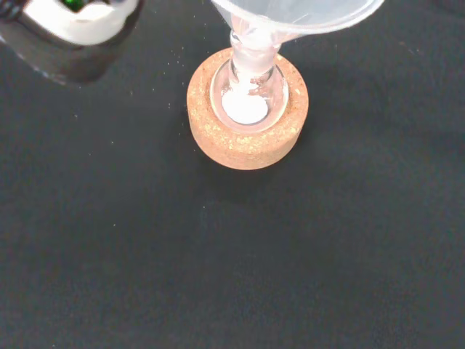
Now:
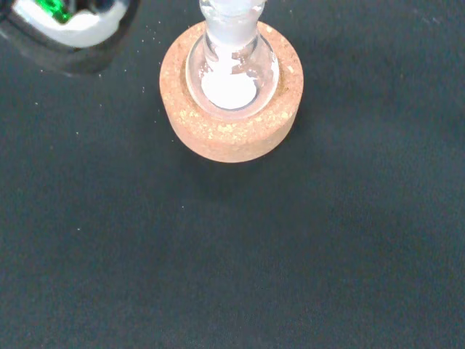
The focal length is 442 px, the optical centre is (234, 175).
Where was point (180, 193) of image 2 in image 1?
[202, 196]
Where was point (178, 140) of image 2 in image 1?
[200, 151]
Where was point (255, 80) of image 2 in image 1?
[267, 100]
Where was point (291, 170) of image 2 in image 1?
[297, 177]
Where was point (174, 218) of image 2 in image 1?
[196, 217]
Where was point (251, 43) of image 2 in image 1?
[268, 71]
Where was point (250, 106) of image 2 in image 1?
[263, 122]
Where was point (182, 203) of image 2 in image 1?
[203, 204]
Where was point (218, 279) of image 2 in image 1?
[235, 269]
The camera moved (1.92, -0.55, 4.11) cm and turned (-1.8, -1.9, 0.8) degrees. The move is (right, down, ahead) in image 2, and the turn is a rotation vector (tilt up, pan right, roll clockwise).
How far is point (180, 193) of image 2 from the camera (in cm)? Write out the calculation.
Same point in image 1: (202, 196)
Lens distortion: small
Without the rotation = (202, 196) rotated by (1.8, 1.9, -0.8) degrees = (217, 182)
Disparity in x = 217 − 180 = 37 px
Pixels from centre = 217 − 234 = -17 px
Depth = (focal length × move right − pixels from centre × move ahead) ÷ disparity = (442 × 1.92 − (-17) × 4.11) ÷ 37 = (848.64 − (-69.87)) ÷ 37 = 918.51 ÷ 37 = 24.8 cm
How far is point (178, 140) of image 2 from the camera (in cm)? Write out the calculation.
Same point in image 1: (200, 151)
Lens distortion: small
Without the rotation = (200, 151) rotated by (1.8, 1.9, -0.8) degrees = (214, 137)
Disparity in x = 214 − 178 = 36 px
Pixels from centre = 214 − 234 = -20 px
Depth = (focal length × move right − pixels from centre × move ahead) ÷ disparity = (442 × 1.92 − (-20) × 4.11) ÷ 36 = (848.64 − (-82.2)) ÷ 36 = 930.84 ÷ 36 = 25.9 cm
